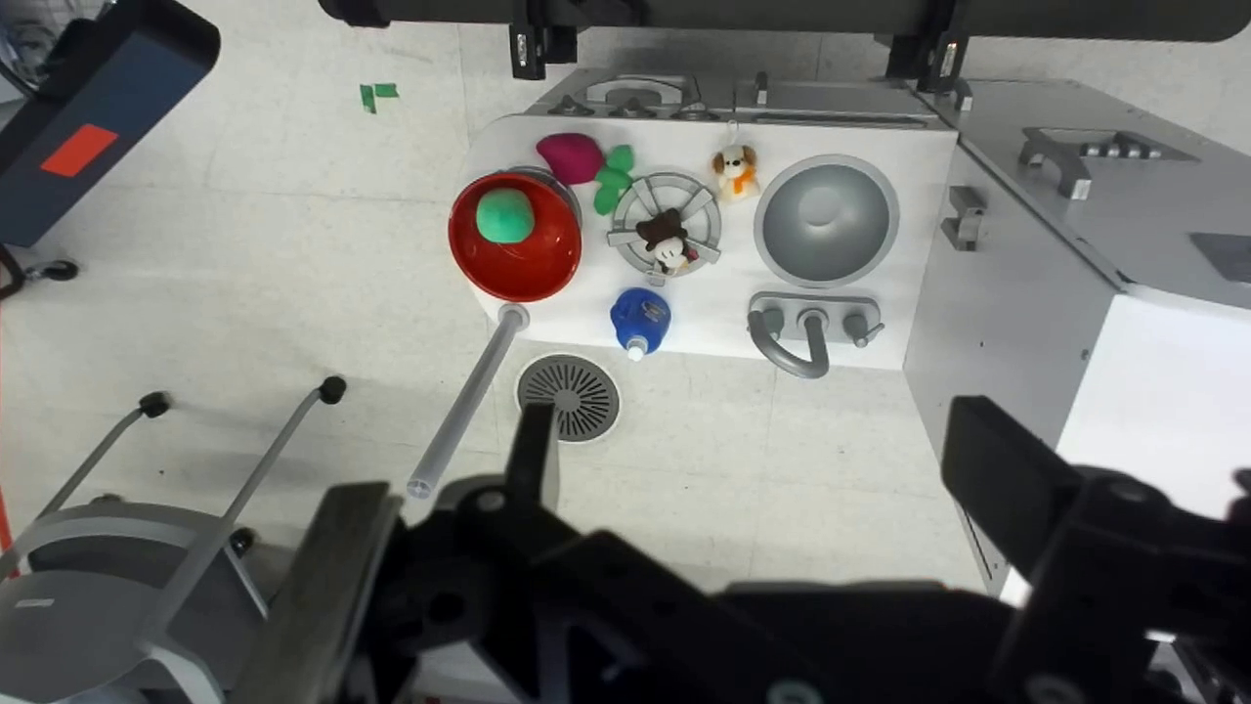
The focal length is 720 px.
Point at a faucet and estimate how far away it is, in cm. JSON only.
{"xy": [817, 344], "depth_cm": 83.1}
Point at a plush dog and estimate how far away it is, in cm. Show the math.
Location: (736, 174)
Opposite edges: (733, 145), (737, 199)
Apparent span = sqrt((737 - 733)^2 + (199 - 145)^2) = 54 px
Physical span ≈ 5.9 cm
Distance from the camera = focal length * physical span / apparent span = 720 * 5.9 / 54 = 78.7 cm
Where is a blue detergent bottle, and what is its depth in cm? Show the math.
Location: (640, 315)
Opposite edges: (619, 341), (662, 298)
Apparent span = sqrt((662 - 619)^2 + (341 - 298)^2) = 61 px
Physical span ≈ 7.9 cm
Distance from the camera = focal length * physical span / apparent span = 720 * 7.9 / 61 = 93.2 cm
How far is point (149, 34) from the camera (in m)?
0.29
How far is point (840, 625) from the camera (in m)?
0.09
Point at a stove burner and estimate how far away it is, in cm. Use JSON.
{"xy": [699, 204], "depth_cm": 84.5}
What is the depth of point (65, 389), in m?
1.87
